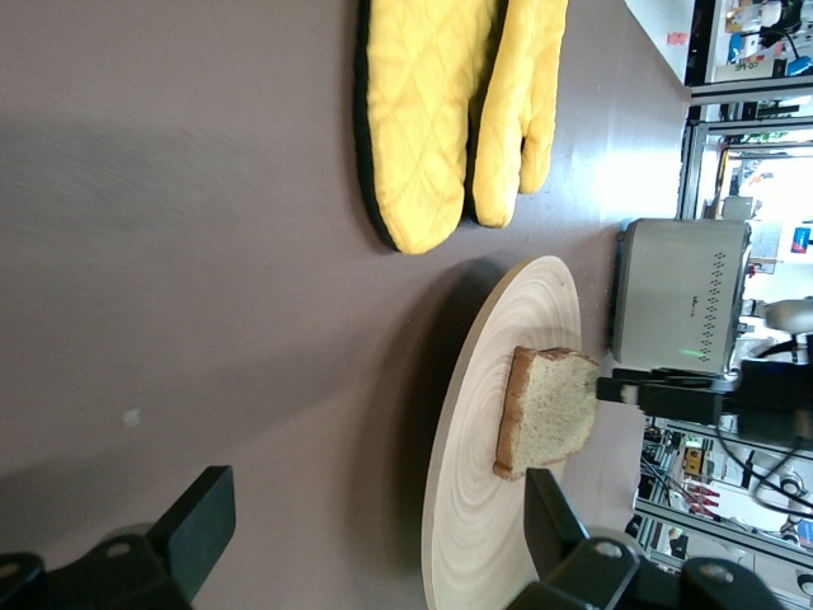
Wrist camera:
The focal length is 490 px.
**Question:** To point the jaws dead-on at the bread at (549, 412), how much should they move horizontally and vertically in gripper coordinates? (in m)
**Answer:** right 0.137m / down 0.056m

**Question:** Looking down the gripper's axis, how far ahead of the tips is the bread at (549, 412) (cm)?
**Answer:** 28.2cm

